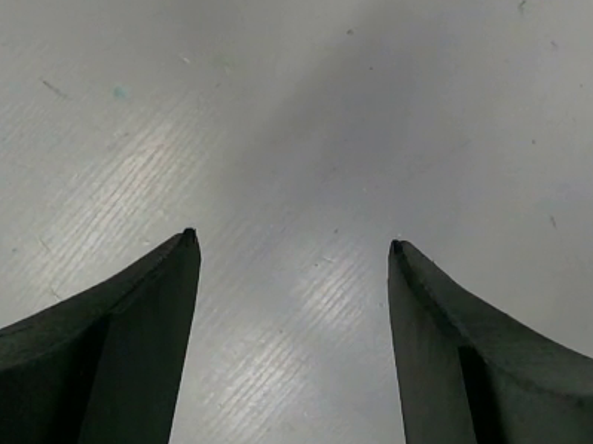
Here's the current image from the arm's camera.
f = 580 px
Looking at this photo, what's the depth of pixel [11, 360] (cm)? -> approx. 7.3 cm
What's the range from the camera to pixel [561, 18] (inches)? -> approx. 12.8 in
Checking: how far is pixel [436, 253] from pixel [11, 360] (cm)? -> approx. 29.0 cm
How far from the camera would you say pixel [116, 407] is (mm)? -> approx. 94 mm
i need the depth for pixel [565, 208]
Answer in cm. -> approx. 34.3 cm
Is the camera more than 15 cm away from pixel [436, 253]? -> yep
